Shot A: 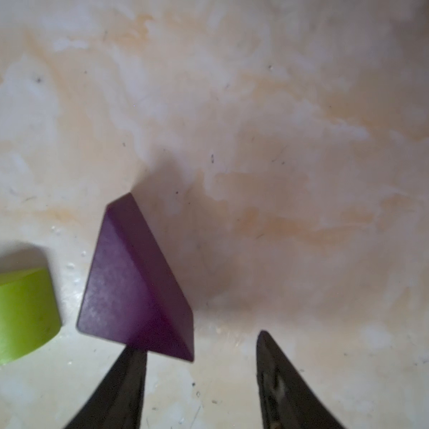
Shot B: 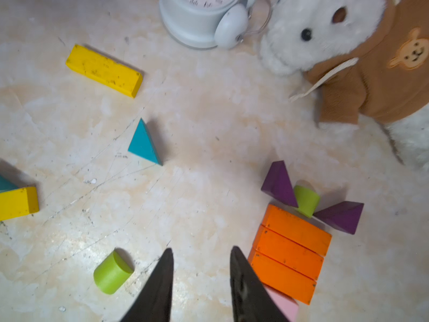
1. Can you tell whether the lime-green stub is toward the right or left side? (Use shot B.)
right
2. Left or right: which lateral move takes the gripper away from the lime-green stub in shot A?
right
